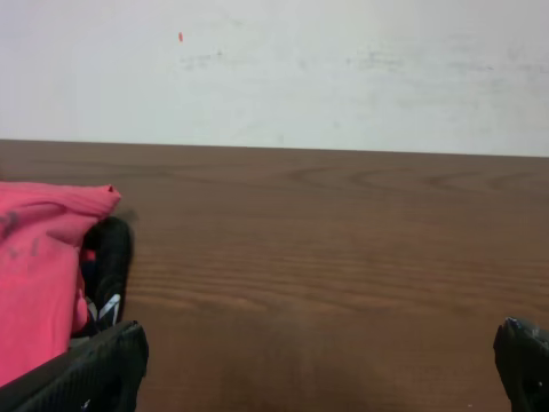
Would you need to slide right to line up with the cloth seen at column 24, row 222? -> no
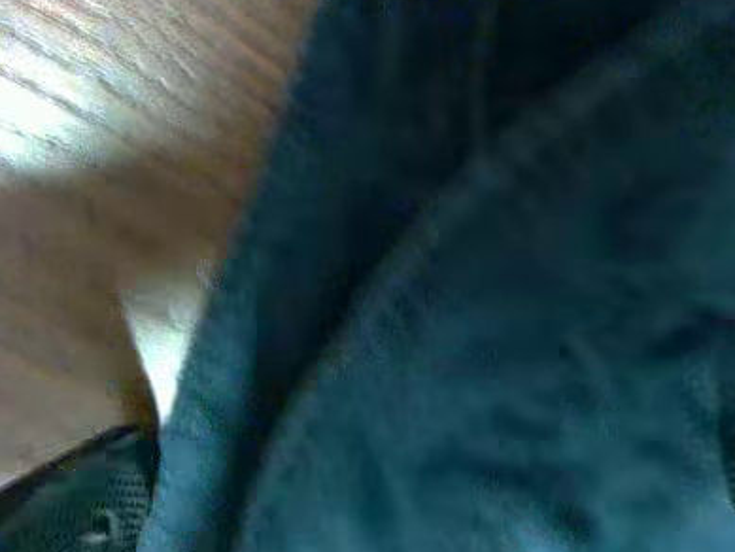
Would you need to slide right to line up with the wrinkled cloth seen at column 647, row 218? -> yes
